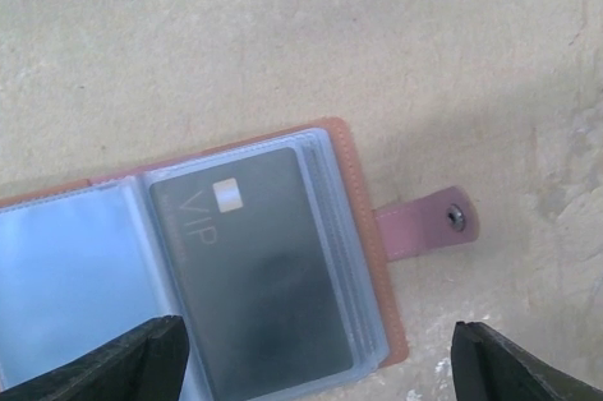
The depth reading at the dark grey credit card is 0.20 meters.
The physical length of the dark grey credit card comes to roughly 0.08 meters.
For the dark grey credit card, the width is 0.05 meters.
